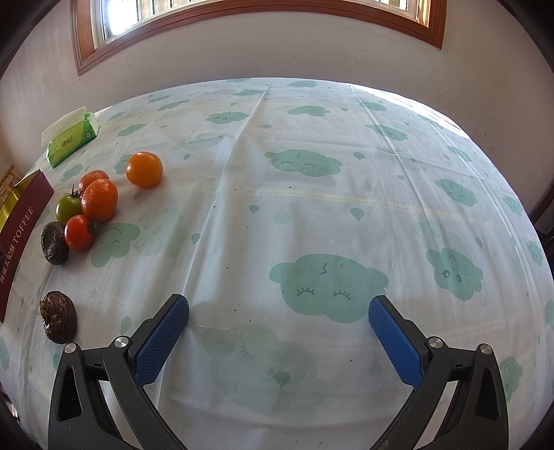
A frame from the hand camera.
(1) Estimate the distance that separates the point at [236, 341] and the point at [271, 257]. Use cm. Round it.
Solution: Roughly 6 cm.
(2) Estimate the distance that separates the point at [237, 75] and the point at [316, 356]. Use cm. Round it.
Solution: Roughly 80 cm.
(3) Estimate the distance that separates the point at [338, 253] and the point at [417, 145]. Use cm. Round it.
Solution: Roughly 24 cm.
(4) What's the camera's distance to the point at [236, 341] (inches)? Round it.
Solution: Looks like 4 in.
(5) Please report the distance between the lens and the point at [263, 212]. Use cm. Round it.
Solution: 15 cm or so.
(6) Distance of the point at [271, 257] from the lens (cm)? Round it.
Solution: It's about 13 cm away.
